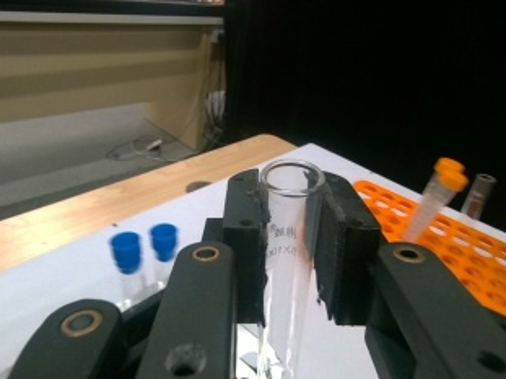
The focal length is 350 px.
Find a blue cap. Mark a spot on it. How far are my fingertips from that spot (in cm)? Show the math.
Where the fingertips would meet: at (280, 201), depth ~ 11.2 cm
Blue cap: at (126, 248), depth ~ 19.2 cm
Ahead = object depth - fingertip depth = 19.2 - 11.2 = 8.0 cm
Right of the fingertips ~ -7.6 cm
Down from the fingertips ~ 2.7 cm
Total distance = sqrt(ahead**2 + right**2 + down**2) = sqrt(8.0**2 + (-7.6)**2 + 2.7**2) = 11.4 cm
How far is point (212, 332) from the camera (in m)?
0.051
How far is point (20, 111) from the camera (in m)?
1.324
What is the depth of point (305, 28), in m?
1.296
